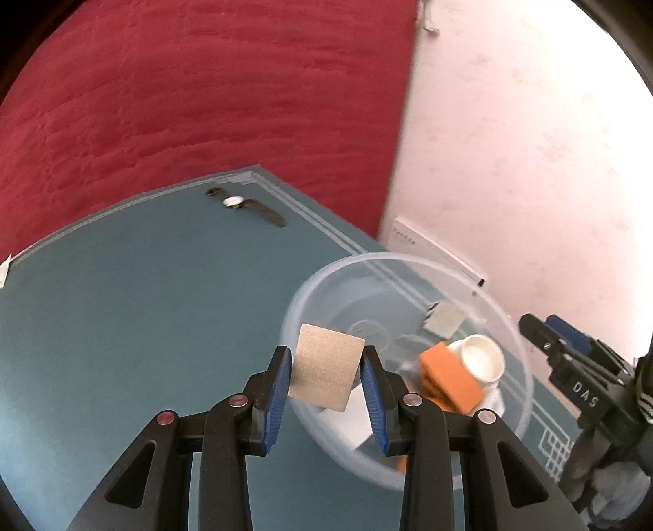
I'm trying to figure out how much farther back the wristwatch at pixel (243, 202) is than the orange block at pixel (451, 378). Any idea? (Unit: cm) roughly 19 cm
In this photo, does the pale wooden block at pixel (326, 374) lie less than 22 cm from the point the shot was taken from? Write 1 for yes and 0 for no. 1
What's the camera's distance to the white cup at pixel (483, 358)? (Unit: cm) roughly 19 cm
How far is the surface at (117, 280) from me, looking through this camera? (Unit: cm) roughly 22 cm
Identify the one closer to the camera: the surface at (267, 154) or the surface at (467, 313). the surface at (467, 313)
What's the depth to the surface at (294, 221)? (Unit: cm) roughly 35 cm
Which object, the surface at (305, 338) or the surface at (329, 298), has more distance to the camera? the surface at (329, 298)
